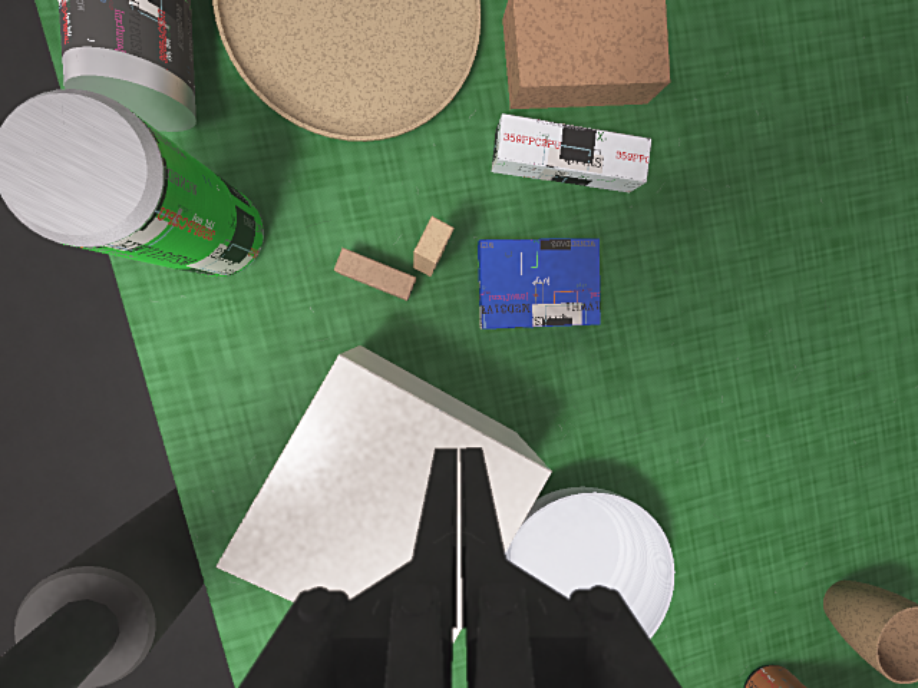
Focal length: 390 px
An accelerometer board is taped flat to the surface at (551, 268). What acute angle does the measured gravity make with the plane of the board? 90 deg
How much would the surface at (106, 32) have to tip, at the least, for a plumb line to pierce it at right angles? 13 deg
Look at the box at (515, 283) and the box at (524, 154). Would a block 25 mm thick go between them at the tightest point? yep
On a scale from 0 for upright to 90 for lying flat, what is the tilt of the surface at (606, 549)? 90 deg
